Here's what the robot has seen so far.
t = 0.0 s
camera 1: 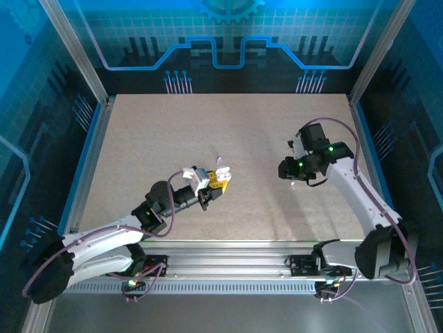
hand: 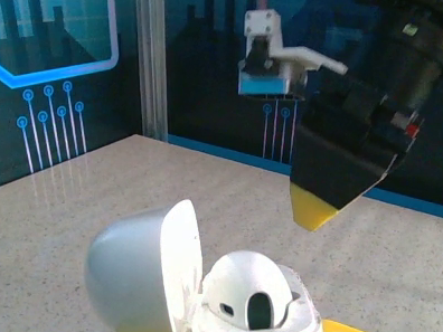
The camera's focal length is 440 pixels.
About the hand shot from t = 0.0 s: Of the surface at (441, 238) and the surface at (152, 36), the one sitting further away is the surface at (152, 36).
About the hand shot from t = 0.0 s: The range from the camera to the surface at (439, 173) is 65.7 cm.
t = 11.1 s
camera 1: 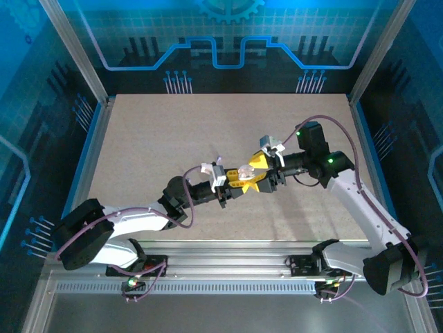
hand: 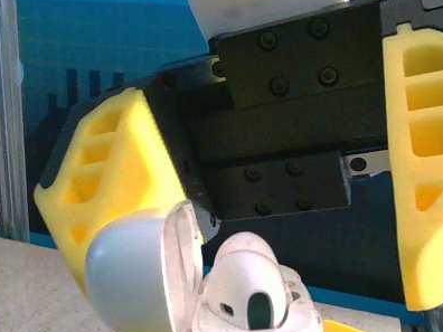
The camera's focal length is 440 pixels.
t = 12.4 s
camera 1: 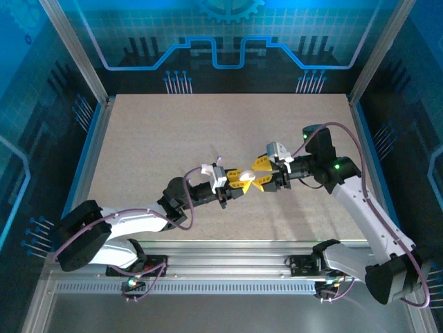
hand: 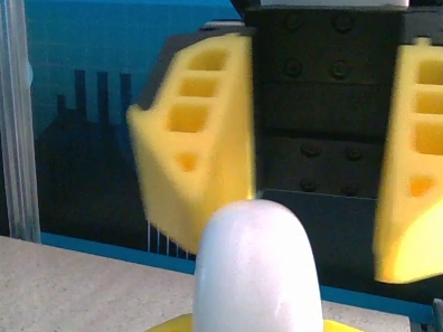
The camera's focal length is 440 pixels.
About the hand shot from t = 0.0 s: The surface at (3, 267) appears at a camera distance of 50.0 cm.
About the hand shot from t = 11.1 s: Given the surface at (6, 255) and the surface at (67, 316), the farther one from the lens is the surface at (6, 255).
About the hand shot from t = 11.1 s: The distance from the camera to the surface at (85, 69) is 73.6 cm.
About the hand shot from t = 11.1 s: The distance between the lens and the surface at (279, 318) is 6.1 cm.
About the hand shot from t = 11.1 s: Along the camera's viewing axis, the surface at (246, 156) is 15.9 cm out.
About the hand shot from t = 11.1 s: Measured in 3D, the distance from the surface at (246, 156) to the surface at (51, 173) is 6.7 cm.
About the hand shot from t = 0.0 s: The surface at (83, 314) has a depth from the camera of 43.3 cm.
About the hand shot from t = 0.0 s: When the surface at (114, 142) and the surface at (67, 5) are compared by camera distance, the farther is the surface at (114, 142).
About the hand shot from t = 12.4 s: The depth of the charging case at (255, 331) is 5.7 cm.
